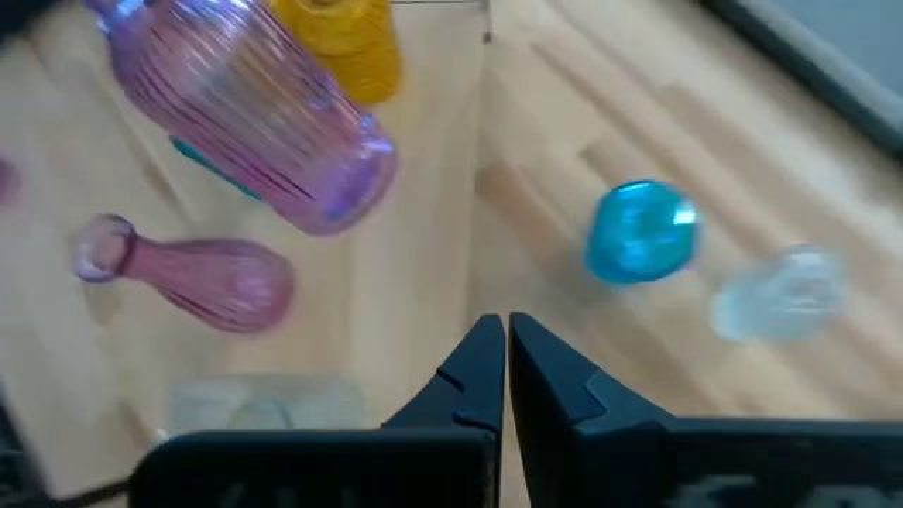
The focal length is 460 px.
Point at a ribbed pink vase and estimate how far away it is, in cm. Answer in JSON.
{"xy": [217, 75], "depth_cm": 15.4}
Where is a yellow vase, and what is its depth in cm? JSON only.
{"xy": [343, 28], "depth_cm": 30.8}
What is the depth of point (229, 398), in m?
0.35
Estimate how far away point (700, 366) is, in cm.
35.9
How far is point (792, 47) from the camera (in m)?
0.40
